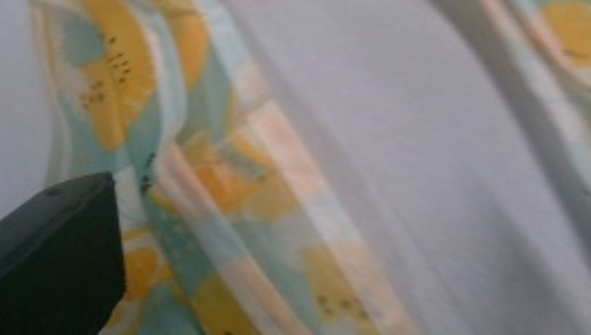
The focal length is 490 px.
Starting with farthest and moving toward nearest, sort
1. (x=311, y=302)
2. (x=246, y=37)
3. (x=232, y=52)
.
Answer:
1. (x=246, y=37)
2. (x=232, y=52)
3. (x=311, y=302)

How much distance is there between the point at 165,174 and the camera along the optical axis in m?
0.104

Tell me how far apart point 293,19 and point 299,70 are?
17 mm

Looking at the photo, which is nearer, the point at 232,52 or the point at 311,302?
the point at 311,302

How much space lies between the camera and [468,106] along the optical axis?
0.418 feet

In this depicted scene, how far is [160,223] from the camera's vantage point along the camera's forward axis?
10.5 centimetres

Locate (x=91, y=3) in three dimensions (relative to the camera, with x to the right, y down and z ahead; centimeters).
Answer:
(-5.4, -4.3, 13.0)

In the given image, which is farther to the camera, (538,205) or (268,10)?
(268,10)

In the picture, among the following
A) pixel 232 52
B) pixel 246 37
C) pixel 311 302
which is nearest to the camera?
pixel 311 302

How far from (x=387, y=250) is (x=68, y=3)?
11.9cm

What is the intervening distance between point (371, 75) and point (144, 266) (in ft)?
0.249

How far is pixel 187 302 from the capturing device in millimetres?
108

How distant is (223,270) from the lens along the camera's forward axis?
98mm

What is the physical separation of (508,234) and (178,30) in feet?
0.314

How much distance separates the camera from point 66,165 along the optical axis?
0.130 metres

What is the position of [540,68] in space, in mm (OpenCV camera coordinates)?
(64, -26, 124)

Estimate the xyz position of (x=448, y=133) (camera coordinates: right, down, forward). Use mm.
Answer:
(40, -9, 125)

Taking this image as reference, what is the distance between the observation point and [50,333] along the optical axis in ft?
0.228

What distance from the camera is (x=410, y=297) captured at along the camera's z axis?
0.367ft

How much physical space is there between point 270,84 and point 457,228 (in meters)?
0.062

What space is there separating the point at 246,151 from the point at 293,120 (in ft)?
0.092

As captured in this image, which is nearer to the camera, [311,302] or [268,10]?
[311,302]

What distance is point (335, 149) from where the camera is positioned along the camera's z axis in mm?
126
